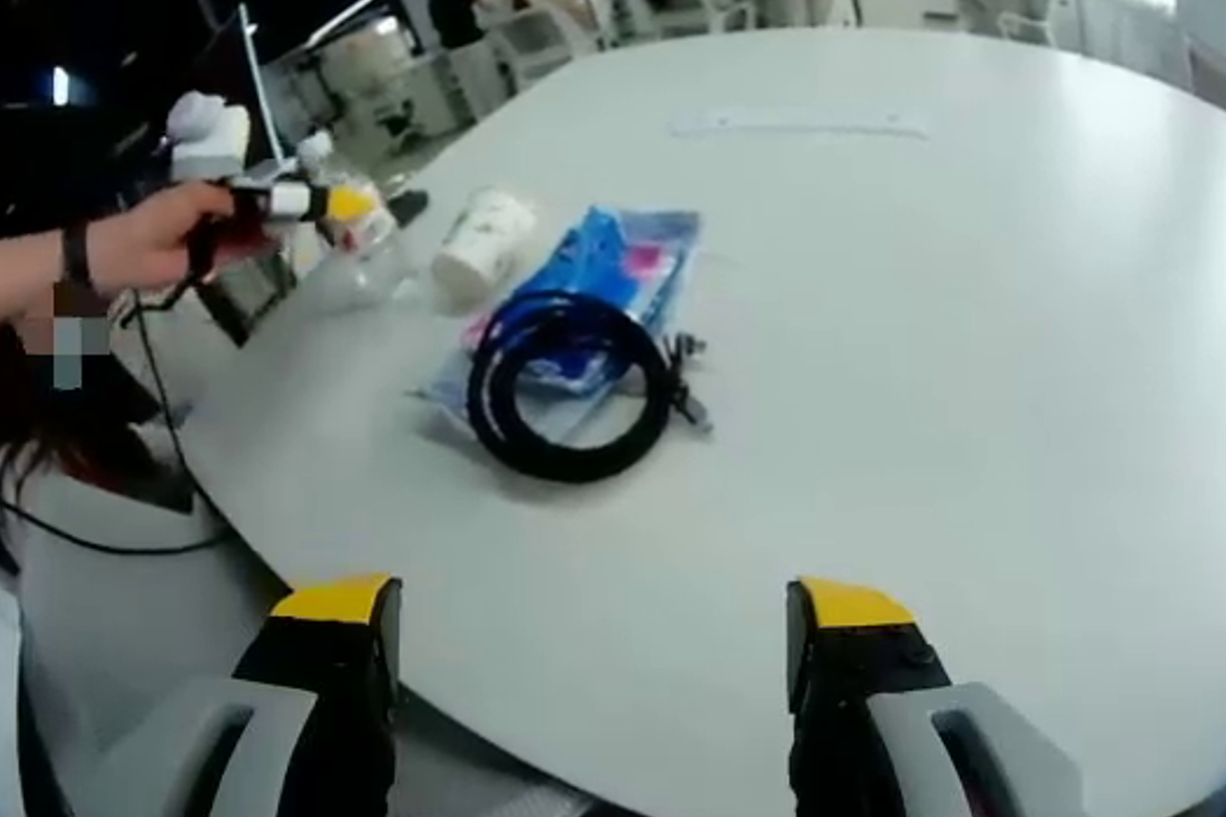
Is the cup's width bigger than 5 in? True or false? false
Camera-to-strip range in inches? about 18.5 in
Out of the blue packet and the cup, which one is the farther away? the cup
